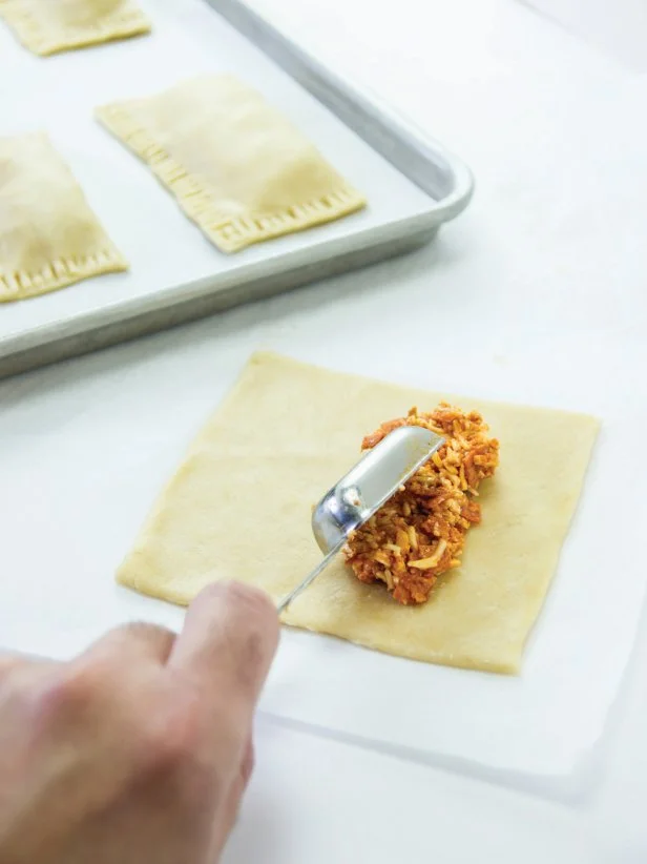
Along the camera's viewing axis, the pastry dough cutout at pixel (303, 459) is 52.9 cm out.
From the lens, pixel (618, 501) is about 51.9 cm away.
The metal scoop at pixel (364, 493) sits 48.1 cm from the camera.
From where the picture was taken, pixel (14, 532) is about 50.7 cm away.
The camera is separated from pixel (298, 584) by 48.3 cm.
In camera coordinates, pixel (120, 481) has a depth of 52.7 cm.
